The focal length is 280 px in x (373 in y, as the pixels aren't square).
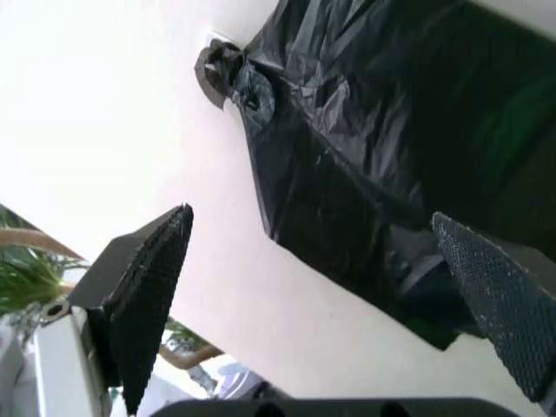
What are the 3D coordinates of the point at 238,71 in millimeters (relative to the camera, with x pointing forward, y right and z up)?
(385, -50, 143)

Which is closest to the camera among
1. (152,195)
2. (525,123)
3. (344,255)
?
(525,123)

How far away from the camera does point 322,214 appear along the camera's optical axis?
1.360 ft

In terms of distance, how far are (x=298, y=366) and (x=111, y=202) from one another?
0.53m

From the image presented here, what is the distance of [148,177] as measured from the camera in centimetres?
57.8

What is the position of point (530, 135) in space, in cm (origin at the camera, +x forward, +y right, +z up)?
(30.8, 28.4, 6.3)

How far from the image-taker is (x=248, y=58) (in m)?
0.38

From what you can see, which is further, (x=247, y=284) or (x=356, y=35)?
(x=247, y=284)

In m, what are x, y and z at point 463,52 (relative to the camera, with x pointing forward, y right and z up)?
(0.283, 0.192, 0.121)

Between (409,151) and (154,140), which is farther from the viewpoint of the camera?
(154,140)

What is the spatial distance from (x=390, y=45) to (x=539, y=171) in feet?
0.70

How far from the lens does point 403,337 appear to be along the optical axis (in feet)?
1.83

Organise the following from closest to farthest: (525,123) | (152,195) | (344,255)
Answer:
(525,123) → (344,255) → (152,195)

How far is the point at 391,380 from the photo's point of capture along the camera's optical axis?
62.0 cm

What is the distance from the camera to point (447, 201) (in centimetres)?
37.1

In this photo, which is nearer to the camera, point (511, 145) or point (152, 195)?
point (511, 145)

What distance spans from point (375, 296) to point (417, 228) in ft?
0.34

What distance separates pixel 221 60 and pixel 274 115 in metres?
0.09

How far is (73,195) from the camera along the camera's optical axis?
68.8 cm

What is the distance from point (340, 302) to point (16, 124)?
0.80m

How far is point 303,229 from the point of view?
0.43 m

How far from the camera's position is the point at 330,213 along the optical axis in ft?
1.35

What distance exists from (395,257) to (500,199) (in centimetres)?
14.0
